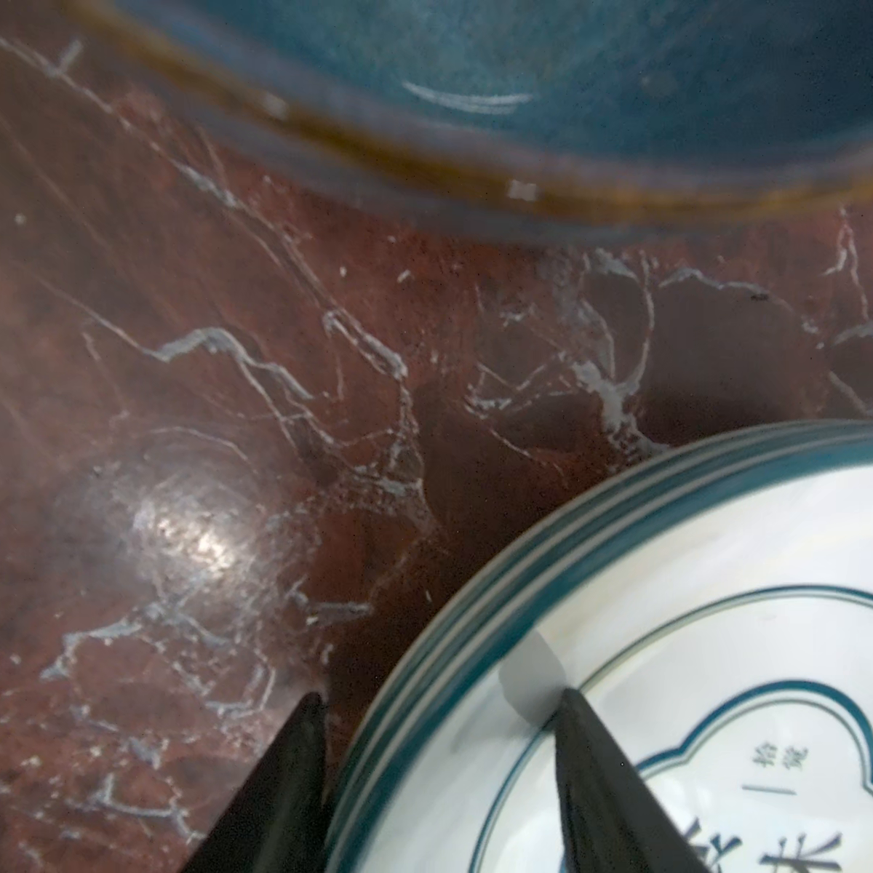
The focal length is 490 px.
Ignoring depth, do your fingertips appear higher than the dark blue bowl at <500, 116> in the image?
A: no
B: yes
A: no
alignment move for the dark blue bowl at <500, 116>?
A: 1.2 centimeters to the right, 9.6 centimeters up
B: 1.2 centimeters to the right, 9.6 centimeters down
A: 1.2 centimeters to the right, 9.6 centimeters up
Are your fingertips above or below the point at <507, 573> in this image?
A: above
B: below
B: below
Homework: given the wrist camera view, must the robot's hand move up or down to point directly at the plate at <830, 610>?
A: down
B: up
B: up
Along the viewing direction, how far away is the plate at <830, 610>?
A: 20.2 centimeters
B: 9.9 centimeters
B: 9.9 centimeters
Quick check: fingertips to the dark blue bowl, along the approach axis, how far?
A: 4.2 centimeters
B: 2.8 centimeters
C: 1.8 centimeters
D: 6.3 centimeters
A: 4.2 centimeters
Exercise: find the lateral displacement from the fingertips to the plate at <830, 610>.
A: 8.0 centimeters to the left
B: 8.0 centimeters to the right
B: 8.0 centimeters to the right
